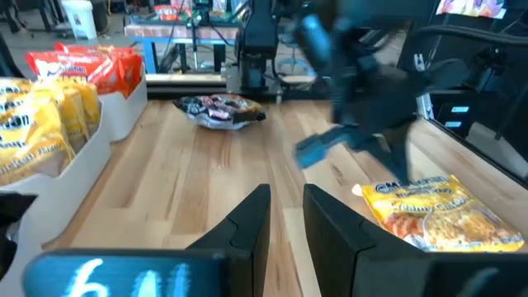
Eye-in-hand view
How far do I shift left or right to line up with the dark packet (centimetres)? Round it. Answer in a sentence. -> I need to move sideways to line up with the dark packet, and the move is 9 centimetres to the left.
Along the line the hand is pointing, how far ahead of the fingertips does the dark packet lie (centimetres)? Round it. Answer in a sentence. -> For the fingertips to be even with the dark packet, the arm must advance 33 centimetres.
